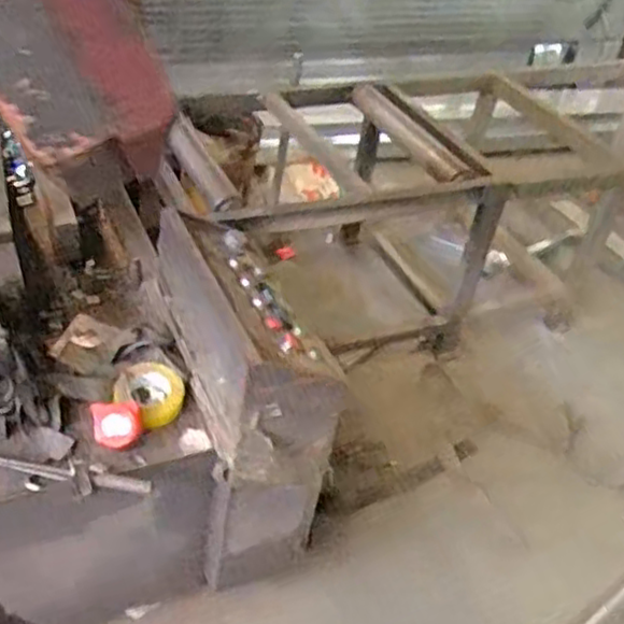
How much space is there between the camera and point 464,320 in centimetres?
234.8

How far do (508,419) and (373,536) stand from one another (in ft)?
1.70

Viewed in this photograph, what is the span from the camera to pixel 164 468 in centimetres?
137.7

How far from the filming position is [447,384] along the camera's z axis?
2.29 meters

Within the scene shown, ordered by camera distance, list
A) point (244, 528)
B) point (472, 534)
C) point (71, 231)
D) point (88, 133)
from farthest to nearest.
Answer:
point (472, 534) → point (71, 231) → point (244, 528) → point (88, 133)

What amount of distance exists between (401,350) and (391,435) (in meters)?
0.29

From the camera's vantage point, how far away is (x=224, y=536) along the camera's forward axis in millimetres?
1511

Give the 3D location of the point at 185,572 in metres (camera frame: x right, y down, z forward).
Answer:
(-0.253, 0.517, 1.521)

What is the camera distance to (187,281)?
1.55m

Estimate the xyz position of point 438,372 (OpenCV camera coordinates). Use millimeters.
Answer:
(369, 177, 2310)

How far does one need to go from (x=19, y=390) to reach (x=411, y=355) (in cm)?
126.0

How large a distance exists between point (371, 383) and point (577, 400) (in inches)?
24.46

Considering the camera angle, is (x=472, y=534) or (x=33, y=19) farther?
(x=472, y=534)

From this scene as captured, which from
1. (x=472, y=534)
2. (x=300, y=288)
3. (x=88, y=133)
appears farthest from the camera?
(x=300, y=288)

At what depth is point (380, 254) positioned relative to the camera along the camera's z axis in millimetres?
2458

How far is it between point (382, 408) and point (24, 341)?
1115 mm

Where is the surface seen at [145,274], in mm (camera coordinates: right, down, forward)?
(-377, -84, 1690)

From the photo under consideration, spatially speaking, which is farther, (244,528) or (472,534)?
(472,534)

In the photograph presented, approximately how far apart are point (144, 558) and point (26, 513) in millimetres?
254

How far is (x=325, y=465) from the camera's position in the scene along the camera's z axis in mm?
1466

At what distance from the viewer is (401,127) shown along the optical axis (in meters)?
2.52

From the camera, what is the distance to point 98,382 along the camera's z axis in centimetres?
148.0

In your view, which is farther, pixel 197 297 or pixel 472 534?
pixel 472 534
